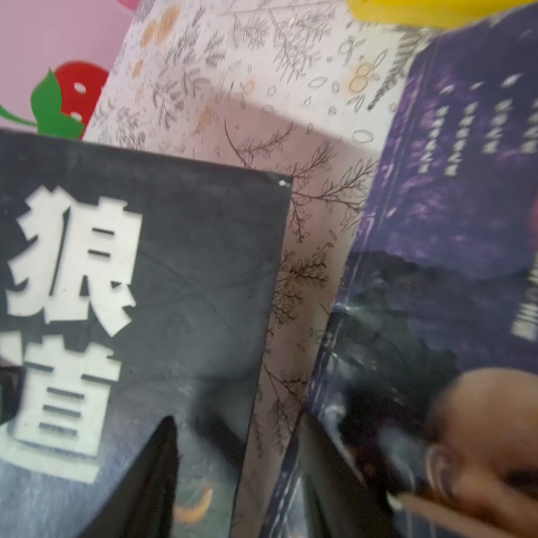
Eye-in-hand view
In the eye-in-hand camera, the up/down gap between the gripper's aim and the dark portrait book at x=512, y=242 is 56 millimetres up.
In the eye-in-hand camera, the up/down gap between the gripper's aim and the black book at x=93, y=279 is 35 millimetres up.
The lateral move that lines the hand up with the black book at x=93, y=279 is 50 millimetres to the left.
For alignment with the dark portrait book at x=512, y=242, the direction of travel is right.
